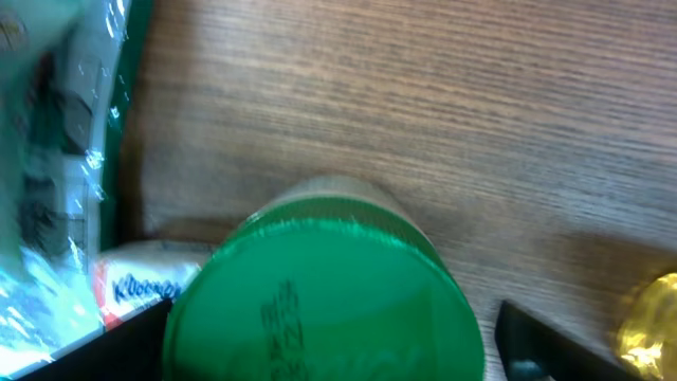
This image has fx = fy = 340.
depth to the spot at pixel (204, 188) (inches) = 6
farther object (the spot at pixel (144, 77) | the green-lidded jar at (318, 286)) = spot at pixel (144, 77)
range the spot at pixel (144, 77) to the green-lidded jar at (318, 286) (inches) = 5
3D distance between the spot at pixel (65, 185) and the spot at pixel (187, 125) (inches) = 2
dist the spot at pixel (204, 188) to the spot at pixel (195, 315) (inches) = 4
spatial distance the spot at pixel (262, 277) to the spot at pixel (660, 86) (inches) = 7
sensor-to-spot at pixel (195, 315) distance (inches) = 3
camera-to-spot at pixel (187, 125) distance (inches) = 6
